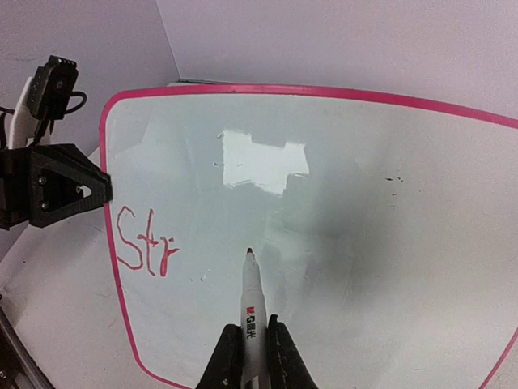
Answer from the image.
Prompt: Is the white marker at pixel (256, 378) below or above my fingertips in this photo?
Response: below

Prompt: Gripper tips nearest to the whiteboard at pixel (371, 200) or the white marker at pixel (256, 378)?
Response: the white marker

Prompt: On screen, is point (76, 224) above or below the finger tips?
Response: above

